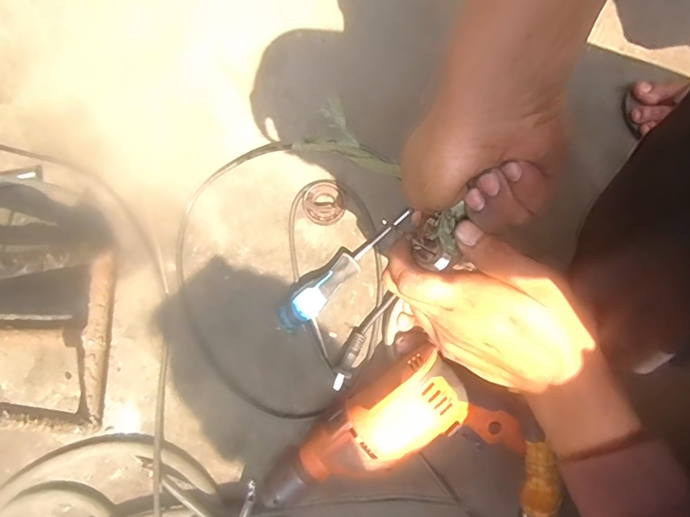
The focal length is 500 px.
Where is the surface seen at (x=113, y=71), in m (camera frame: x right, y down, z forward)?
(-0.289, -0.234, 0.622)

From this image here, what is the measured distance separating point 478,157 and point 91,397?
0.495 metres

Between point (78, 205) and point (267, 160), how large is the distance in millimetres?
235

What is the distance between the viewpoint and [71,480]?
549mm

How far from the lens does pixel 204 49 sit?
644 millimetres

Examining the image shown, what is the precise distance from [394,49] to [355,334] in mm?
380

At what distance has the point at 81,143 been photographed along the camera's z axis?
617 millimetres

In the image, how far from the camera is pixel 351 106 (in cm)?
64.9

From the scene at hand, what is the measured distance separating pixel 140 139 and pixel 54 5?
22.1 centimetres

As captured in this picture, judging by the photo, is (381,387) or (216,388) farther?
(216,388)

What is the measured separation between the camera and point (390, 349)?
21.87 inches

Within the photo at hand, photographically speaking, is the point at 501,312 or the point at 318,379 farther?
the point at 318,379

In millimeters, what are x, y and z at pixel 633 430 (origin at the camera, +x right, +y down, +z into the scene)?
(166, 99, 287)

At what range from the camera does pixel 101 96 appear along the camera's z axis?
0.621m

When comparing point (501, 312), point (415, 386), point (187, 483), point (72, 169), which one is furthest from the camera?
point (72, 169)

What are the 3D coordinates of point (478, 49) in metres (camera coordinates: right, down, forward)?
(0.060, -0.095, 0.225)

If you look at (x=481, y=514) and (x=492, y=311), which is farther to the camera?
(x=481, y=514)

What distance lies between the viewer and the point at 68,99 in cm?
62.2

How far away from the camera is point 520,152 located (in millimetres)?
259

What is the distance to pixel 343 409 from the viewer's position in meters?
0.521

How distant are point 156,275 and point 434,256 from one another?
1.334 ft

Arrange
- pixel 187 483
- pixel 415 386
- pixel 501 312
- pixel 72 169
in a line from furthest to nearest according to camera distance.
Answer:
pixel 72 169, pixel 187 483, pixel 415 386, pixel 501 312

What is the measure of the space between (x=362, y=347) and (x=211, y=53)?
1.386 feet
